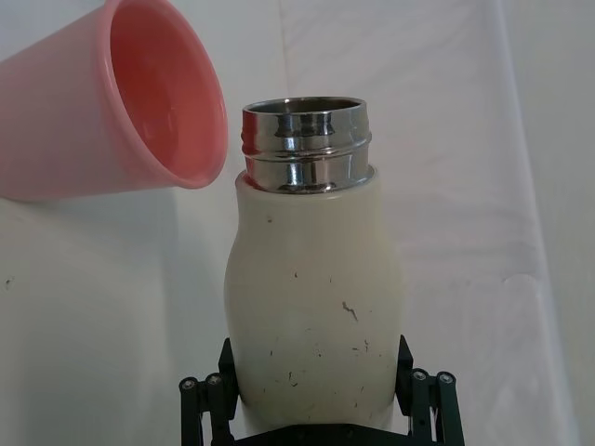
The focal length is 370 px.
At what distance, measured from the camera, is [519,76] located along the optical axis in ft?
1.684

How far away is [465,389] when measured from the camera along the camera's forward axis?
0.450 m

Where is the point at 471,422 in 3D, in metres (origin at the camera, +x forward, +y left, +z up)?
(0.446, -0.211, -0.238)

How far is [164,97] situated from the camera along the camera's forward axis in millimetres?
158

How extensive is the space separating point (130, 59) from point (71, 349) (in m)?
0.128

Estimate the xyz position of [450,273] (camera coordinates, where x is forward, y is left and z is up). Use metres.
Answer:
(0.461, -0.189, -0.057)

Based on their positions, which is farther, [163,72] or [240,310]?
[163,72]

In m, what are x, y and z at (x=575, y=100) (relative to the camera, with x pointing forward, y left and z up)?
(0.490, -0.372, 0.173)

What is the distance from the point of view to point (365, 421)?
13.7 centimetres

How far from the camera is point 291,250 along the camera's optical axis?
11.2cm

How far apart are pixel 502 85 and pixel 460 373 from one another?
0.361m

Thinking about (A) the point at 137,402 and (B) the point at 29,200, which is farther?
(A) the point at 137,402

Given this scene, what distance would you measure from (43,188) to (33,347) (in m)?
0.066

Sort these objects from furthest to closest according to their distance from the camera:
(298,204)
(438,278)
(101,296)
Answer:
(438,278) > (101,296) > (298,204)

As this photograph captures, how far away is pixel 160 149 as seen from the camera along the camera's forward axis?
0.162 metres

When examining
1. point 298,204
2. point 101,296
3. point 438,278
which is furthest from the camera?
point 438,278

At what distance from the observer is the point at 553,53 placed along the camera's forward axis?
19.71 inches

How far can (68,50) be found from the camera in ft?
0.342

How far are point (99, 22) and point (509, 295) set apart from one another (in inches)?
18.78

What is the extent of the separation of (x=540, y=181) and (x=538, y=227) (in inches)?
3.78

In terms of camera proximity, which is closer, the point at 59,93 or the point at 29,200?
the point at 59,93

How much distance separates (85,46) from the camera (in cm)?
10.0

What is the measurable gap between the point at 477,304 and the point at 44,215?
45.1cm
